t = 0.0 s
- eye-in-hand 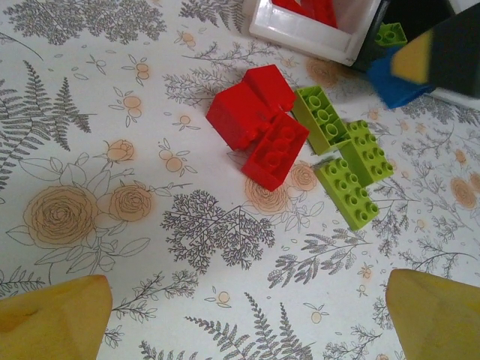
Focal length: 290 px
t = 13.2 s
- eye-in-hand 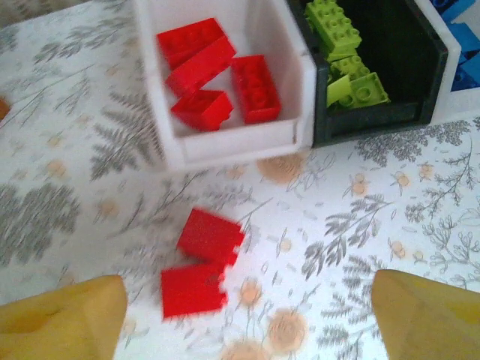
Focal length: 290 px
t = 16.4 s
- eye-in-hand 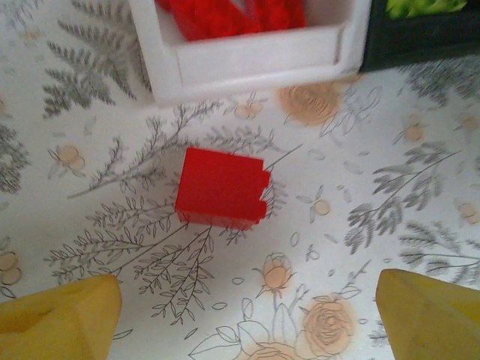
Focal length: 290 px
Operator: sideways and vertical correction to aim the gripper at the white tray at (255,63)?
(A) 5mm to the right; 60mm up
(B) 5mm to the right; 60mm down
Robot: A
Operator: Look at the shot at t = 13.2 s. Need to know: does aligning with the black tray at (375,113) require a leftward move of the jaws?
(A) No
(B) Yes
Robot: A
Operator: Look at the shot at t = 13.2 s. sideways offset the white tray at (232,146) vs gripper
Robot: 10mm to the left
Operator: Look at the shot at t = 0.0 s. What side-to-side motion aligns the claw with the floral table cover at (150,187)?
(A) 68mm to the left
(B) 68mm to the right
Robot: A
